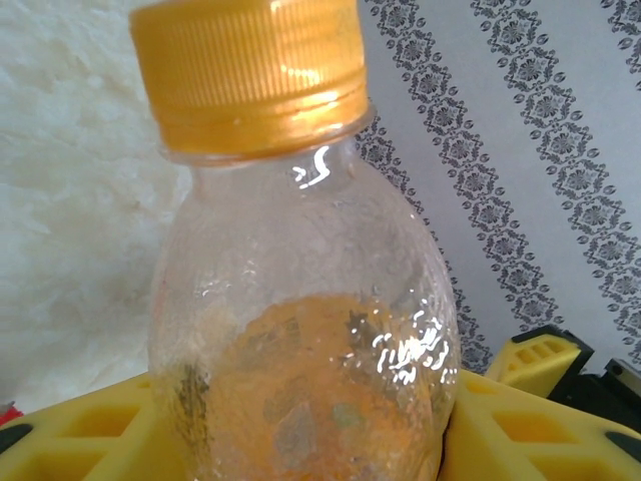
Question: How much distance separates the camera from the orange cap at 250,70, in centimetres? Leave out the unit.
Answer: 6.8

Question: i need the depth for pixel 585,438
(Unit: centimetres) Leave out the unit.
Answer: 6.3

Question: depth check: pixel 287,93 vs pixel 36,400, which is farther
Answer: pixel 36,400

Question: Give me the depth of pixel 609,440. (Unit: centimetres) Leave out the unit.
Answer: 6.1

Question: Identify whichever of pixel 303,437 and pixel 515,139 lies farther from the camera.
Answer: pixel 515,139

